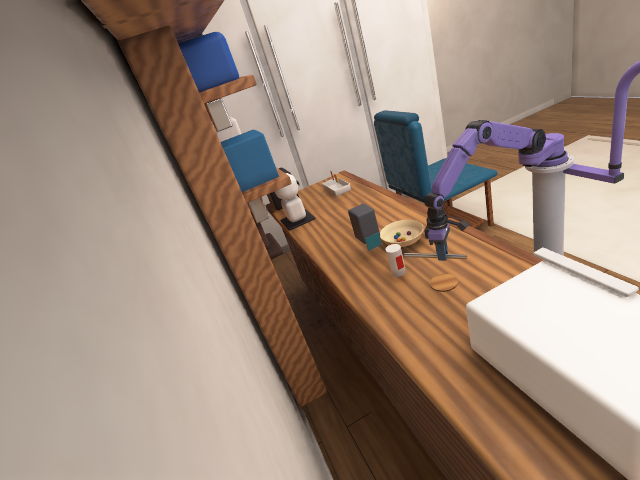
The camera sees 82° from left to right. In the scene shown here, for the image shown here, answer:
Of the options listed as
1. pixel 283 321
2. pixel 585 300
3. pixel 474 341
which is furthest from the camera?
pixel 283 321

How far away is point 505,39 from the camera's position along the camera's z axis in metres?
4.288

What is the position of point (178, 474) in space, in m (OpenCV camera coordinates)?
(-0.071, 0.117, 0.184)

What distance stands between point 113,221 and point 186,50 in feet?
3.859

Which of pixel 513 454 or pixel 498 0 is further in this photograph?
pixel 498 0

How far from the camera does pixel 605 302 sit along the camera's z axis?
0.881 m

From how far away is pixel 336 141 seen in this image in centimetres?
332.6

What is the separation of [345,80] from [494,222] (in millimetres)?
1720

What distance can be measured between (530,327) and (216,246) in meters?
1.091

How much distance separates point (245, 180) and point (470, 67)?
3899mm

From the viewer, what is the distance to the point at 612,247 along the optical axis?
7.642 ft

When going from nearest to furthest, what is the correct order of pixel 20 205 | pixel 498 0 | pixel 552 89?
pixel 20 205, pixel 498 0, pixel 552 89

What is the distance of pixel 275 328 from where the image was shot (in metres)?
1.430

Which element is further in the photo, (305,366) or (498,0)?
(498,0)

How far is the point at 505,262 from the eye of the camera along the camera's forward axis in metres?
1.380

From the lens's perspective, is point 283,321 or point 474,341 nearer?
point 474,341

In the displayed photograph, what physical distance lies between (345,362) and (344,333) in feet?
0.560

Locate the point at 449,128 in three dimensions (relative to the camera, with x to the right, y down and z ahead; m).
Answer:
(1.565, -1.347, 4.438)

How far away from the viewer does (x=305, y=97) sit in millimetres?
3086

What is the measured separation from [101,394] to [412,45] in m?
3.714

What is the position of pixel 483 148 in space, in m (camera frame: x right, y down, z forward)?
(1.931, -1.081, 4.338)

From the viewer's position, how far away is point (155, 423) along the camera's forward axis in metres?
0.185

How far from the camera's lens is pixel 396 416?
179.3cm
